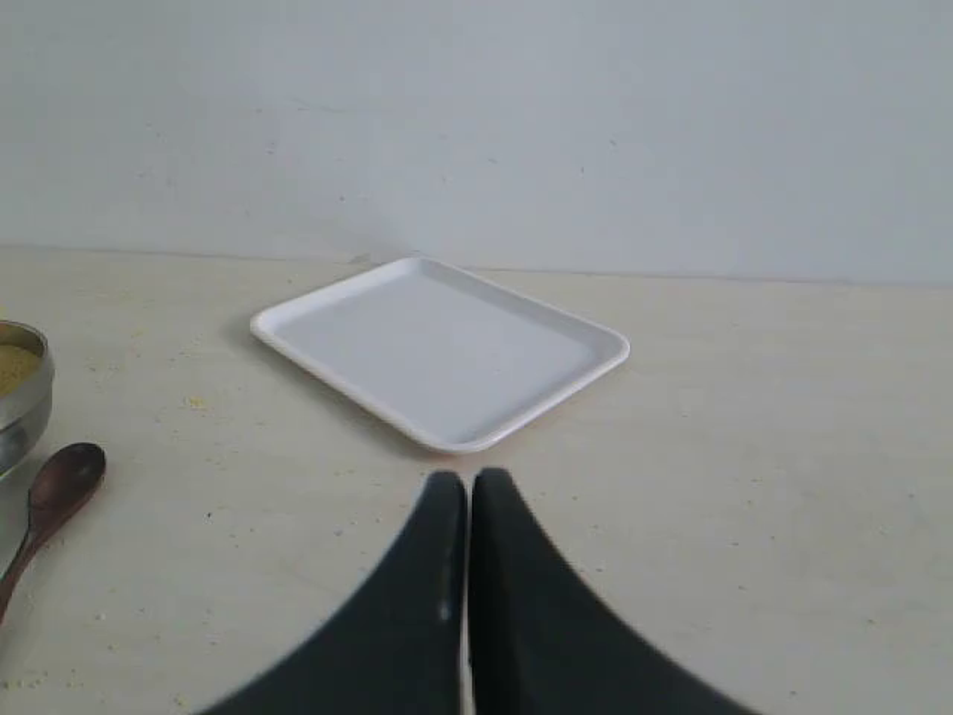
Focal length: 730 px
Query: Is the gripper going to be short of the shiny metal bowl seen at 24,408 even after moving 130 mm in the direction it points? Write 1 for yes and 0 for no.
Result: 1
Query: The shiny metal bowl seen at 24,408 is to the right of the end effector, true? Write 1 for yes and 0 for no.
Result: 0
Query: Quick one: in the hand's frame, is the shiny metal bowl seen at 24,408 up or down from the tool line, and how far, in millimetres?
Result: 120 mm down
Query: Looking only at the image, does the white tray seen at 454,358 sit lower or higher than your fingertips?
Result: higher
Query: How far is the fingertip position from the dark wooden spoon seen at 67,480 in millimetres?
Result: ~383 mm
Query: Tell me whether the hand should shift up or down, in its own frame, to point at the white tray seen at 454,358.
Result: down
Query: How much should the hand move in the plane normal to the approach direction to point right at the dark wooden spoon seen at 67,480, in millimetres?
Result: 227 mm left and 158 mm down
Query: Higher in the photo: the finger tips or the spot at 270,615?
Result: the finger tips
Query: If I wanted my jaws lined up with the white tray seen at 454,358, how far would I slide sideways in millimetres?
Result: 9 mm left
